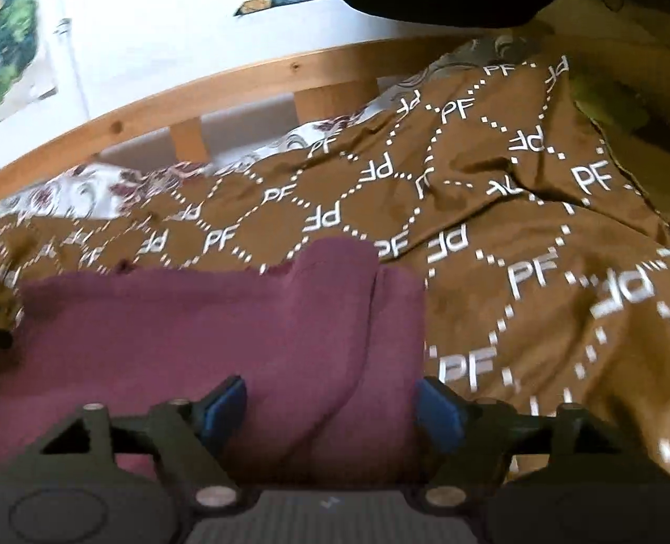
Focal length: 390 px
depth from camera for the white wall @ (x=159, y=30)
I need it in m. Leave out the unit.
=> 0.488
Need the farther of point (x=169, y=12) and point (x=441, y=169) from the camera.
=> point (x=169, y=12)
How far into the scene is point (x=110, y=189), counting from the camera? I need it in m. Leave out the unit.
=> 0.504
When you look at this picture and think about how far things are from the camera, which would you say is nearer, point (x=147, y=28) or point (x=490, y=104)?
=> point (x=490, y=104)
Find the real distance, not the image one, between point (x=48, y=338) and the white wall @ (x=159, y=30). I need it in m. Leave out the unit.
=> 0.490
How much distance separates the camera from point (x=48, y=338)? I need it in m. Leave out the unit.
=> 0.291
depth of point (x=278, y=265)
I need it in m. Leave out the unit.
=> 0.310
